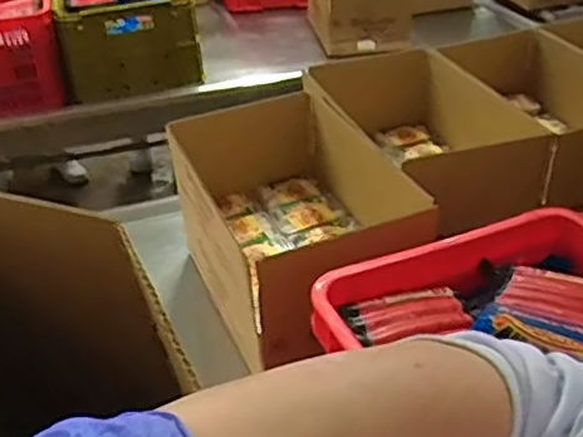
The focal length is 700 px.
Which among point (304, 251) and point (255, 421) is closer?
point (255, 421)

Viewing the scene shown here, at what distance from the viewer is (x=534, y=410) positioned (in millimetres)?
249

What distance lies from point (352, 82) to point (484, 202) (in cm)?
53.4

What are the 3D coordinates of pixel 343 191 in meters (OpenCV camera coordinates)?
(0.084, -0.044, 1.135)

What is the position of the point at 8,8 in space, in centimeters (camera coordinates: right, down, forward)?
(-78.0, -57.9, 194.0)

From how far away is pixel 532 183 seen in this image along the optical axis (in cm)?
97.5

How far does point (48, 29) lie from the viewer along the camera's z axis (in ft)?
5.580

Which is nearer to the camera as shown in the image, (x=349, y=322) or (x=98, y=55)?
(x=349, y=322)

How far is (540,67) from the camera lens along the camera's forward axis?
125.4 cm

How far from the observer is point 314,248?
826 mm

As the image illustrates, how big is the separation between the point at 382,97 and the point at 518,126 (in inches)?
14.66

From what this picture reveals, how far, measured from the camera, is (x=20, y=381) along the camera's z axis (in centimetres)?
63.0

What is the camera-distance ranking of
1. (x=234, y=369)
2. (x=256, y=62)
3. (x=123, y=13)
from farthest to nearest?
(x=256, y=62)
(x=123, y=13)
(x=234, y=369)

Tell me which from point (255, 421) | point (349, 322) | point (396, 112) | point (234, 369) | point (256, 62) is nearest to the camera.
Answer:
point (255, 421)

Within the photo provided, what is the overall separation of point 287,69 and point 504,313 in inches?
58.29

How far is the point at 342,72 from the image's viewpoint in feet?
4.932

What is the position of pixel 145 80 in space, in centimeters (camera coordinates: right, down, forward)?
(-37.3, -35.0, 179.2)

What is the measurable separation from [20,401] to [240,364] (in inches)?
16.39

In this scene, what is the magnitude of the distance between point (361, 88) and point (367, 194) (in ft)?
1.597

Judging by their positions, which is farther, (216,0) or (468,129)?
(216,0)

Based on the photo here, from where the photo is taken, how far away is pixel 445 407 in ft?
0.760

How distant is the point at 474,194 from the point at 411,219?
0.260 m

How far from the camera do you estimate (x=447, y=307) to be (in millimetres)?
771
